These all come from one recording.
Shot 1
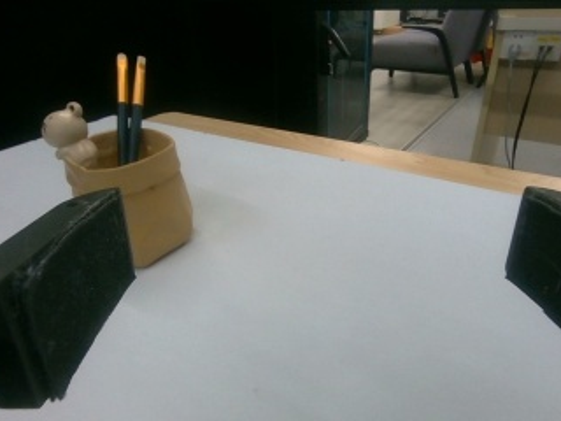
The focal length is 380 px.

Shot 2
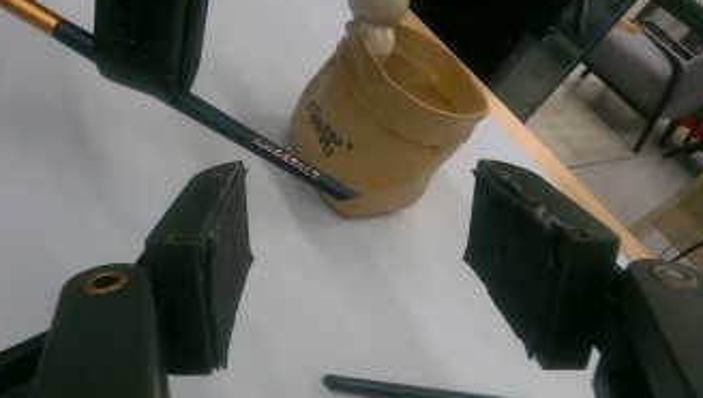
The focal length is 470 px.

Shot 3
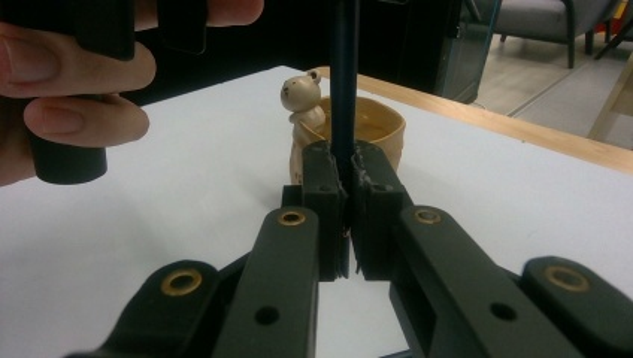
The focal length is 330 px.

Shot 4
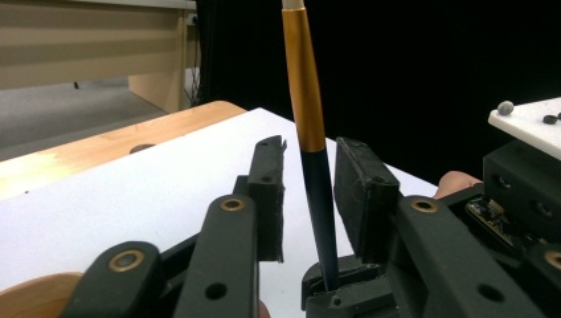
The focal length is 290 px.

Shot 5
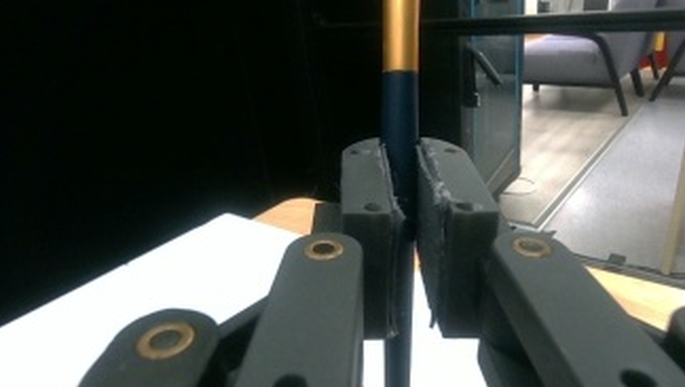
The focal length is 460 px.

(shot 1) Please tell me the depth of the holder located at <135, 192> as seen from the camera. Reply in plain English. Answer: Somewhere near 0.240 meters.
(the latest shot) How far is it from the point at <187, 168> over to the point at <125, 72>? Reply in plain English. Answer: My estimate is 0.269 meters.
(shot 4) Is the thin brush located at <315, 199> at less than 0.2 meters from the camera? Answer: yep
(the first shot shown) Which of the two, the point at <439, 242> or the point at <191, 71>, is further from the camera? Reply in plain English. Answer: The point at <191, 71> is the more distant one.
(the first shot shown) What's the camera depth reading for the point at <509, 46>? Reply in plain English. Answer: Somewhere near 1.233 meters.
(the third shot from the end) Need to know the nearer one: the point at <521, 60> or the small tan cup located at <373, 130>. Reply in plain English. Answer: The small tan cup located at <373, 130> is closer to the camera.
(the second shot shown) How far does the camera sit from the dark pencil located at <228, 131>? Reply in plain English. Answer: Close to 0.151 meters.
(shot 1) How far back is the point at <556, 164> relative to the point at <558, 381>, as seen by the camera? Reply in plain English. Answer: 1.694 meters behind.
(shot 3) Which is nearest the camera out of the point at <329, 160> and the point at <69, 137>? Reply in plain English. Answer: I'd say the point at <329, 160>.
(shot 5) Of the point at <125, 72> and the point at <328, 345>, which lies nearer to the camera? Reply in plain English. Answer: Looks like the point at <328, 345>.
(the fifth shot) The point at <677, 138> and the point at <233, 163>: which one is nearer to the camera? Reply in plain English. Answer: The closer one is the point at <233, 163>.
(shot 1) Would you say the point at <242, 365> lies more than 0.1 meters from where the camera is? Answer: yep
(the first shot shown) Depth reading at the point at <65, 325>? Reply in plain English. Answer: Around 0.065 meters.
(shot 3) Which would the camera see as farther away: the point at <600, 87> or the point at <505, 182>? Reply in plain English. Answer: That would be the point at <600, 87>.
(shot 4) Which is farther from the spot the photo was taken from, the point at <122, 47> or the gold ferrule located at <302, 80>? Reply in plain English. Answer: The point at <122, 47> sits farther back.
